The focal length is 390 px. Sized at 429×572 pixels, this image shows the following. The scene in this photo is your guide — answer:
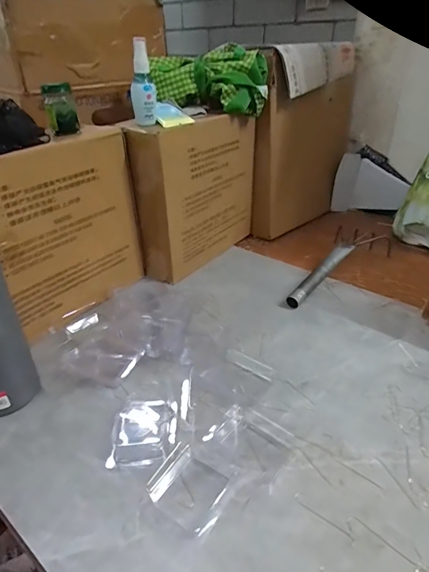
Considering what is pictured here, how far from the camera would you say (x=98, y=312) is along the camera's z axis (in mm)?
682

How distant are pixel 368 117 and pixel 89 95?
688mm

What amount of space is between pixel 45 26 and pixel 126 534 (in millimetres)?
809

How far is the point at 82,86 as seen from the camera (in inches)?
30.16

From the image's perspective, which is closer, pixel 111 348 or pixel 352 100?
pixel 111 348

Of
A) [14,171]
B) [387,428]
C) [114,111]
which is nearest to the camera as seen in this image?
[387,428]

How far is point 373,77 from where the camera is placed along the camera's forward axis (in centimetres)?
97.3

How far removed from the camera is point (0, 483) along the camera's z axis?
418 millimetres

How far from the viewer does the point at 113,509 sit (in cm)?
38.7

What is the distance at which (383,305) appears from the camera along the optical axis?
0.66 meters

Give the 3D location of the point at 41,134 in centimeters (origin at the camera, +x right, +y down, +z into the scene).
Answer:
(-24.2, -21.2, 55.0)

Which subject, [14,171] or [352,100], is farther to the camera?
[352,100]

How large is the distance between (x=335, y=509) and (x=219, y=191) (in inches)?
22.88

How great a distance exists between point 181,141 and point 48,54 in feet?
1.06

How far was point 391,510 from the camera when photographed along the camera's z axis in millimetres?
377

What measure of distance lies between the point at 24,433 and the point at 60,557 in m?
0.16

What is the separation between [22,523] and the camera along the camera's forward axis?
14.83 inches

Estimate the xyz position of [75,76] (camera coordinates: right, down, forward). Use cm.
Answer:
(-26.7, -40.2, 75.5)

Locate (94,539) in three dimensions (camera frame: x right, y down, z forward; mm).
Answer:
(-112, 235, 365)

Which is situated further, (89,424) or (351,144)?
(351,144)

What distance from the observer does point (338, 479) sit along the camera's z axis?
0.41m

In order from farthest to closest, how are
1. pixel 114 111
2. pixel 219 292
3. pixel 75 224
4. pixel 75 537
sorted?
pixel 114 111, pixel 219 292, pixel 75 224, pixel 75 537

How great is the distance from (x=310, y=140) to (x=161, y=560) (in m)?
0.85
